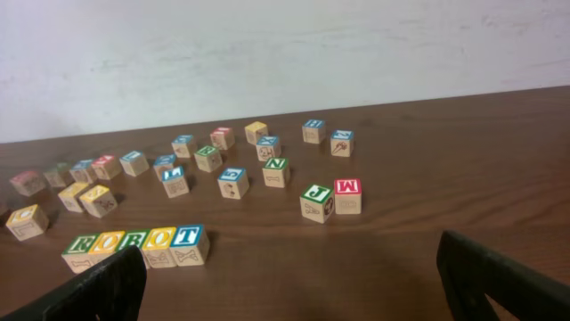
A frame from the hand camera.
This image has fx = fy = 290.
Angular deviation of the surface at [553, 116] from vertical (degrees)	90 degrees
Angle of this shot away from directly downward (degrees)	58 degrees
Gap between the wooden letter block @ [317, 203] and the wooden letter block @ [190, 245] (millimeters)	110mm
